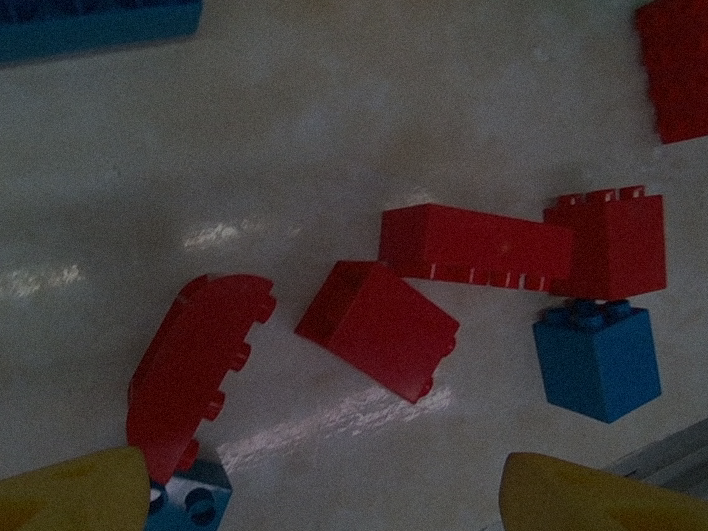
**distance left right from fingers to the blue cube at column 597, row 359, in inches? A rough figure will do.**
right by 4

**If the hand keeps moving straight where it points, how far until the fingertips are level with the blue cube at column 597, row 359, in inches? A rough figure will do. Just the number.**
4

